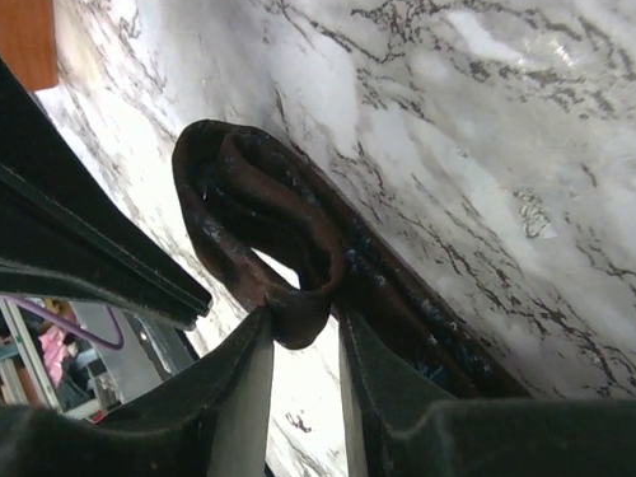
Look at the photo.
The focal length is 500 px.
From the viewpoint of this photo, the spot at (311, 417) is 9 inches away.
Measured in 3D, the distance from the spot at (182, 237) to the spot at (415, 211) is 8 inches.
By my estimate, the spot at (182, 237) is 11 inches from the camera.
Of the spot at (548, 288) and the spot at (157, 159), the more remote from the camera is the spot at (157, 159).
The camera is separated from the spot at (342, 13) by 5 inches.
